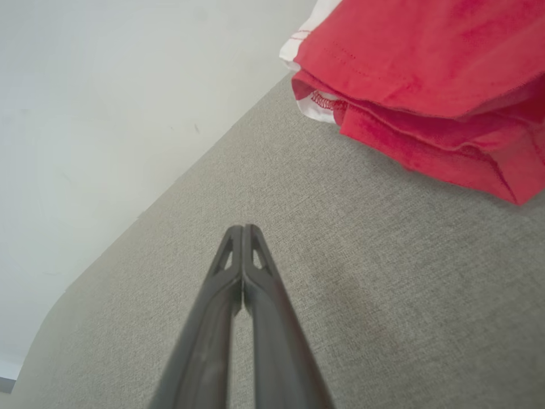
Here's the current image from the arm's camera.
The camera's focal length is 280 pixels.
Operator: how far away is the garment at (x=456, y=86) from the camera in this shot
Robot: 0.109 m
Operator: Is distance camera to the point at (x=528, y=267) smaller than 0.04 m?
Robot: No
